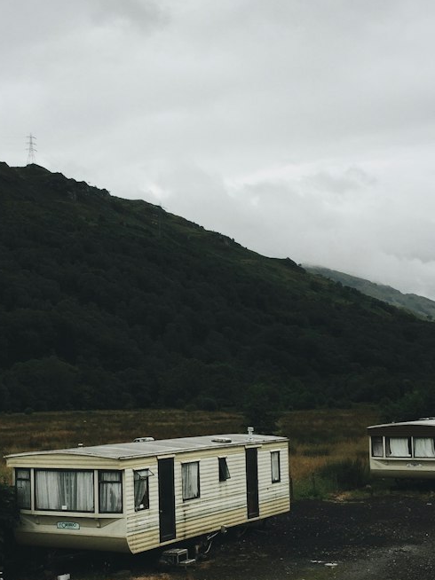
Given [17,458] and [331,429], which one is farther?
[331,429]

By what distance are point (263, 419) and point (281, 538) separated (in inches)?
1003

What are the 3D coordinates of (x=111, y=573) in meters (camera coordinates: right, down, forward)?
(-2.39, 6.43, 17.40)

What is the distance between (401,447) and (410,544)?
31.1ft

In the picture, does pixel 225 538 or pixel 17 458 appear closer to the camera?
pixel 17 458

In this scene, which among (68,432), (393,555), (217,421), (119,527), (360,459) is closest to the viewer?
(119,527)

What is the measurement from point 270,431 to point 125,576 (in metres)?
30.0

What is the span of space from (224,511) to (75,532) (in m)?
4.82

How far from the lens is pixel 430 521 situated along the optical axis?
80.0ft

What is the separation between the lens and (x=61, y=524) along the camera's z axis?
16.9 metres

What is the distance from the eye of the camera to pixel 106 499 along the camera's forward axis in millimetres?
16583

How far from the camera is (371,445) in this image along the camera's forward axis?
3085 cm

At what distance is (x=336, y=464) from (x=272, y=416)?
14543mm

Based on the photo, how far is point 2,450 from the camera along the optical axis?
39.6m

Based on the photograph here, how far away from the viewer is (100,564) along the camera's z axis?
1815cm

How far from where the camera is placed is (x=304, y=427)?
186ft

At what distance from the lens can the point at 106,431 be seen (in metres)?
53.5

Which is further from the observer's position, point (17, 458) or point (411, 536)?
point (411, 536)

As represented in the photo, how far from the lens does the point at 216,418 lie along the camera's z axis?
229 feet

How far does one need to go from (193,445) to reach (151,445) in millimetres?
1220

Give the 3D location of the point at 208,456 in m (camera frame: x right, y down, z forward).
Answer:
(-0.25, 4.23, 19.80)

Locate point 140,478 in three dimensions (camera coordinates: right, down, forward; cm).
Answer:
(-168, 415, 1702)

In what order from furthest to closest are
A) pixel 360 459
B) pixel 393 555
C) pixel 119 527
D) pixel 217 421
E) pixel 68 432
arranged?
1. pixel 217 421
2. pixel 68 432
3. pixel 360 459
4. pixel 393 555
5. pixel 119 527
